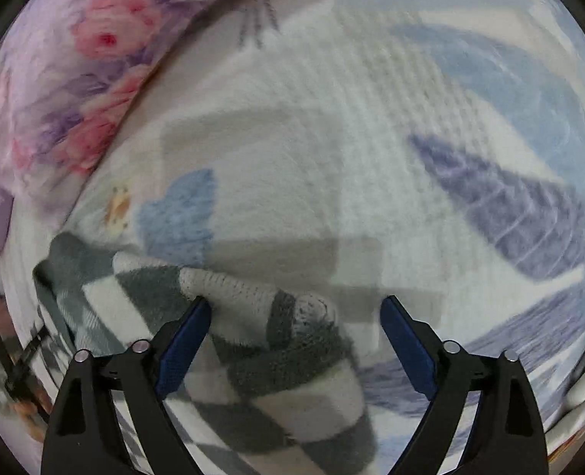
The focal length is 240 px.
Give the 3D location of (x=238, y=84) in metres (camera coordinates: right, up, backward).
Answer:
(-0.028, 0.077, -0.099)

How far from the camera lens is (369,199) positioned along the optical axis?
94 millimetres

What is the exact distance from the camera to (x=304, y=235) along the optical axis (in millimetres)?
102

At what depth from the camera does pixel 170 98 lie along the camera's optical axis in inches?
4.25

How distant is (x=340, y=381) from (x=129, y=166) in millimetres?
176

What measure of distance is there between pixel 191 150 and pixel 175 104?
35 millimetres

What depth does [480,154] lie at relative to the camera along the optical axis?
8.0 centimetres

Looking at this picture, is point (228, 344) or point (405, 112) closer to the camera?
point (405, 112)

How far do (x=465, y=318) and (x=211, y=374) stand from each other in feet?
0.47

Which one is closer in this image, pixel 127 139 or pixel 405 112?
pixel 405 112

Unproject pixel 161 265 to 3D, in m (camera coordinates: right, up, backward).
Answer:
(-0.069, -0.015, -0.110)

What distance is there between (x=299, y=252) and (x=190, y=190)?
2.50 inches

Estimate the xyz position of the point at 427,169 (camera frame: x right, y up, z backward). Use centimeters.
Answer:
(5.9, 2.9, -8.7)

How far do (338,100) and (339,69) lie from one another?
0.060 ft

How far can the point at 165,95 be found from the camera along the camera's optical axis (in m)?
0.11

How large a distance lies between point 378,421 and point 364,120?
0.553 feet

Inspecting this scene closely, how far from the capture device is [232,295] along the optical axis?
103 millimetres

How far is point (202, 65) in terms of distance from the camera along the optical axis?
10.1 cm

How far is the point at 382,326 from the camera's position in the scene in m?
0.10

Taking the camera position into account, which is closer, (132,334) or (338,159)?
(338,159)

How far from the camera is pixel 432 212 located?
8.9 cm
